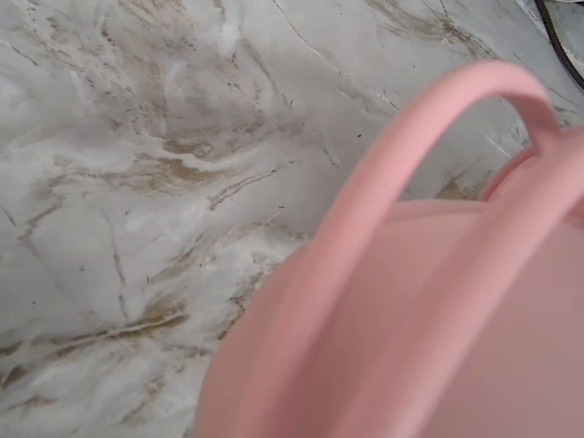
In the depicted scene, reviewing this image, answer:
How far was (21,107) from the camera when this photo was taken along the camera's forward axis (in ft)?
0.569

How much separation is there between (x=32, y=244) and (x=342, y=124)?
6.66 inches

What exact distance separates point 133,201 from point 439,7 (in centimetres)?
26.0

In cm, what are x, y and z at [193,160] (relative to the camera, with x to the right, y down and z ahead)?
(-4.7, -2.5, 20.6)

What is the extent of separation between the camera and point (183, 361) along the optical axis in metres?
0.175

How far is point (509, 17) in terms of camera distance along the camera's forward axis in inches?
14.72

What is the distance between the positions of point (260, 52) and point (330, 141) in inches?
2.32

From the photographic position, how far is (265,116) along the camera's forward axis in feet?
0.767

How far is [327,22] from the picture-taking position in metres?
0.279

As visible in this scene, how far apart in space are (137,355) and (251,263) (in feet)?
0.205

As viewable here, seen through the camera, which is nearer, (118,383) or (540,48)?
(118,383)

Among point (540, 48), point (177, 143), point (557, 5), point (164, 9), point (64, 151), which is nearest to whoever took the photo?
point (64, 151)

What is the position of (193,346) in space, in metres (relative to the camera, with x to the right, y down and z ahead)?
(-0.041, 0.048, 0.179)

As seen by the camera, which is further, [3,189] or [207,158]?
[207,158]

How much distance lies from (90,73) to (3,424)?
5.40 inches

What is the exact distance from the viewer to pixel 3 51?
0.177 m

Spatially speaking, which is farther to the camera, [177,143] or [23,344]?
[177,143]

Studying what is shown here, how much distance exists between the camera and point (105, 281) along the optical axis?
170mm

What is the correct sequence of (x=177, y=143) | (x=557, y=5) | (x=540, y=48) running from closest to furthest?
(x=177, y=143) < (x=540, y=48) < (x=557, y=5)

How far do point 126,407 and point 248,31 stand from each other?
18.6 cm

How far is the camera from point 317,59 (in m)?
0.264

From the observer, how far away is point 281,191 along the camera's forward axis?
0.734ft

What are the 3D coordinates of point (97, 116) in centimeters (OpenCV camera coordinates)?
(-8.6, -4.2, 18.9)
